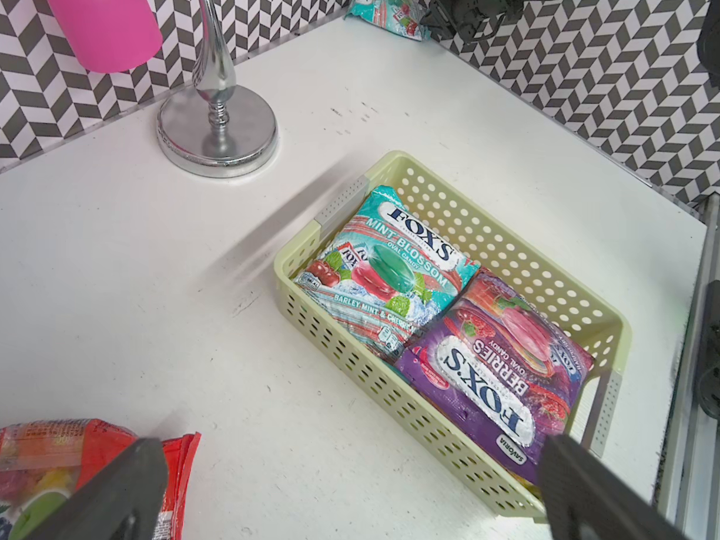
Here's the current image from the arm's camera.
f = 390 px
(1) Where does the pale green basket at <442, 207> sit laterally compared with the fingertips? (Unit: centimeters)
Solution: Right: 12.6cm.
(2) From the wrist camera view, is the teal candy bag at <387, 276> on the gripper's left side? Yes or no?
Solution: No.
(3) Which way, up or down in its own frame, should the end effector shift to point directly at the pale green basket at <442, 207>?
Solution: Down.
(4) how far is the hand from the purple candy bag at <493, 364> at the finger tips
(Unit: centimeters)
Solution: About 28.6cm.
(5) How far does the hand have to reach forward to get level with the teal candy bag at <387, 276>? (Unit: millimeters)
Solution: About 242mm.
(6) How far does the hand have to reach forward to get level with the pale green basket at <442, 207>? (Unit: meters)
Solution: About 0.338m.
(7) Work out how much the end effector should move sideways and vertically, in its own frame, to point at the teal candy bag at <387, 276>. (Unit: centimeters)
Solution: Right: 5.3cm / down: 12.0cm.
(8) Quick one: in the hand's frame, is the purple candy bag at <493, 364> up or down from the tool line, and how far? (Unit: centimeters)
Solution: Down: 16.7cm.
